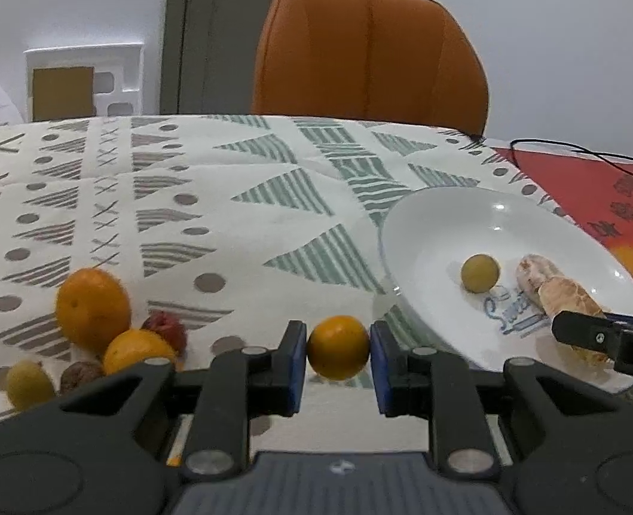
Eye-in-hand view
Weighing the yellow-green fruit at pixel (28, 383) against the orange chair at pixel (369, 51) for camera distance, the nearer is the yellow-green fruit.
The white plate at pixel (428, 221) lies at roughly 32 cm from the camera.
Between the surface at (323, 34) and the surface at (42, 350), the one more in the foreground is the surface at (42, 350).
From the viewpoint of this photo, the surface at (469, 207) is 34 cm away.
